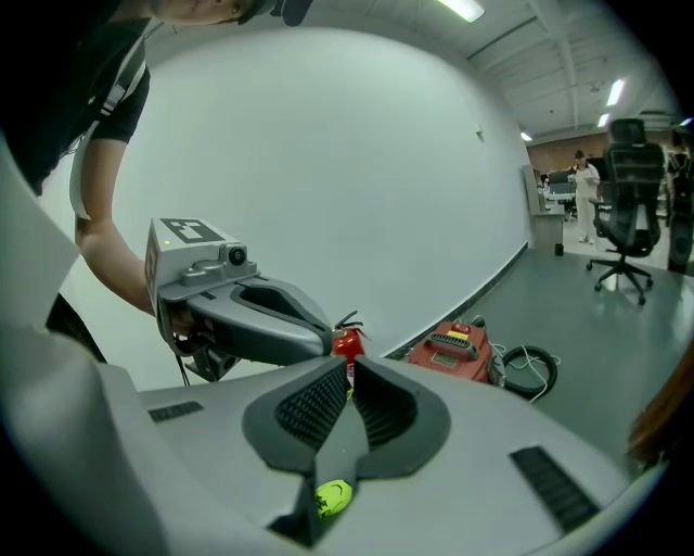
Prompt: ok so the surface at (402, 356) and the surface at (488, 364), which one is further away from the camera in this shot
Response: The more distant is the surface at (402, 356).

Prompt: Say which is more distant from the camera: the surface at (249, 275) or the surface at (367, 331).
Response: The more distant is the surface at (367, 331).

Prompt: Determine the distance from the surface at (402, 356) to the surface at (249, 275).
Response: Somewhere around 96.9 cm.

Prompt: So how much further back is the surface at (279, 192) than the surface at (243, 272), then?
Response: The gap is 41.2 cm.

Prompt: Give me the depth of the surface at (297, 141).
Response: Roughly 53.6 cm from the viewpoint.

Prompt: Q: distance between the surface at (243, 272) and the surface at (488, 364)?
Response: Around 54.2 cm.

